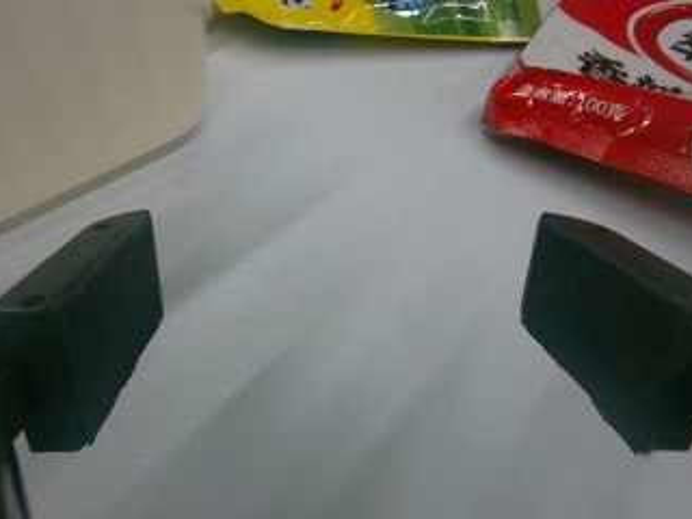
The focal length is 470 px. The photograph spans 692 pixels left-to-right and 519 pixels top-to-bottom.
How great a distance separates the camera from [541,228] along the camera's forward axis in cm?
9.6

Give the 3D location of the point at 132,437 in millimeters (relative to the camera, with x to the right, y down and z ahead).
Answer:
(-53, 44, 113)

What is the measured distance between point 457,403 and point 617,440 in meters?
0.045

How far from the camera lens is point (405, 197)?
17.5 cm

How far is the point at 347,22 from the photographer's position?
0.222 metres

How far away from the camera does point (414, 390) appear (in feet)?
0.432

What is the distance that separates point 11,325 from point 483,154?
17.6cm

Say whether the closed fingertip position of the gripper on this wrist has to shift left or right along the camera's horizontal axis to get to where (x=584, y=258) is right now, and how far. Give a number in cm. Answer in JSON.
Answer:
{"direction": "right", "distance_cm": 4.5}

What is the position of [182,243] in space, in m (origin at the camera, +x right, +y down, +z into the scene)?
(-0.053, -0.005, 0.149)

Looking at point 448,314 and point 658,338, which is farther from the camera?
point 448,314

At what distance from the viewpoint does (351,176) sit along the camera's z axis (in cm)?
17.7

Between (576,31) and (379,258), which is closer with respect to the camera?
(379,258)

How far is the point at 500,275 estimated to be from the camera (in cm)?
16.0

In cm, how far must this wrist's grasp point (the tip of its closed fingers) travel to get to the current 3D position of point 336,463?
5.6

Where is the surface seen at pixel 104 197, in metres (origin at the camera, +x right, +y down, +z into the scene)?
(-0.082, -0.021, 0.155)

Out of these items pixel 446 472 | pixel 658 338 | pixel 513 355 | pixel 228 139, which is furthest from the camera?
pixel 228 139

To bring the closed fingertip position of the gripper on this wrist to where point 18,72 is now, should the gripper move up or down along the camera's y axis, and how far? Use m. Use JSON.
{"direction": "up", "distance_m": 0.041}

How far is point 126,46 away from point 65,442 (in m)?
0.107

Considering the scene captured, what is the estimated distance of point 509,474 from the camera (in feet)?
0.402

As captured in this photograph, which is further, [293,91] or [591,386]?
[293,91]

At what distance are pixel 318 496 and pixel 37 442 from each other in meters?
0.067

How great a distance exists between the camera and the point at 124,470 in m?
0.108

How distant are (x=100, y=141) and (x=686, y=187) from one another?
8.05 inches

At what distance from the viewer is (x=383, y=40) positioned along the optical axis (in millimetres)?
238

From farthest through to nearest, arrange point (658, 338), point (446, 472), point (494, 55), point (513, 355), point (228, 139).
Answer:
point (494, 55), point (228, 139), point (513, 355), point (446, 472), point (658, 338)

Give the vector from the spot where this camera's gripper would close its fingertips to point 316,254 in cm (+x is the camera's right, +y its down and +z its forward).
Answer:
(-0.7, 0.3, 4.6)

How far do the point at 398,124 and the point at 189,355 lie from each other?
12.8 cm
